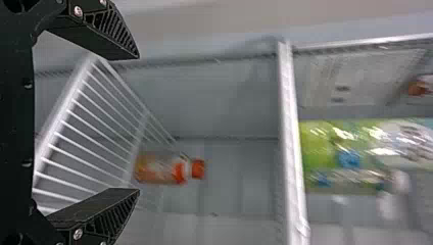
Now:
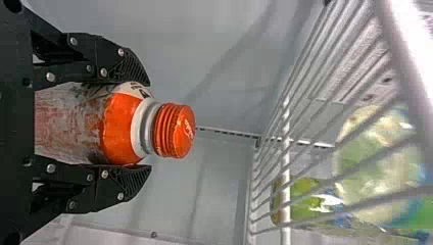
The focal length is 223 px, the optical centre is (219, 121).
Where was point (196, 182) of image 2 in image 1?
[238, 176]
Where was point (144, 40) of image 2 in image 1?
[189, 93]
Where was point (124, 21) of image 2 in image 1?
[177, 87]
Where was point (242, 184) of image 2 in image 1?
[271, 174]
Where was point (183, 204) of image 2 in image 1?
[231, 193]
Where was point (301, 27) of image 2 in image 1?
[275, 73]
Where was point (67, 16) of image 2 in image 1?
[148, 90]
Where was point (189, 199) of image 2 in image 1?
[234, 189]
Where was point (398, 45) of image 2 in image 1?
[281, 104]
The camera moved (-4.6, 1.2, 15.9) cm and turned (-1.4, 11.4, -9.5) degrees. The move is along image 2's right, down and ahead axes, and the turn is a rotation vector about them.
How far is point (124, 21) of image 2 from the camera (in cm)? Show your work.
In image 1: (177, 87)
Lens distortion: small
Corrected for the turn = (177, 87) rotated by (1.4, -11.4, 9.5) degrees = (136, 69)
Parallax in y = 69 - 21 = 48 px
Pixels from centre = 69 - 121 = -52 px
Depth = (focal length * move down - pixels from centre * move ahead) / parallax = (223 * 1.2 - (-52) * 15.9) / 48 = (267.6 - (-826.8)) / 48 = 1094.4 / 48 = 22.8 cm
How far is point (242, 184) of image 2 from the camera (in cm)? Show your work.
In image 1: (271, 174)
Lens distortion: small
Corrected for the turn = (271, 174) rotated by (1.4, -11.4, 9.5) degrees = (217, 171)
Parallax in x = 217 - 242 = -25 px
Pixels from centre = 217 - 219 = -2 px
Depth = (focal length * move right - pixels from centre * move ahead) / parallax = (223 * (-4.6) - (-2) * 15.9) / (-25) = (-1025.8 - (-31.8)) / (-25) = -994 / (-25) = 39.8 cm
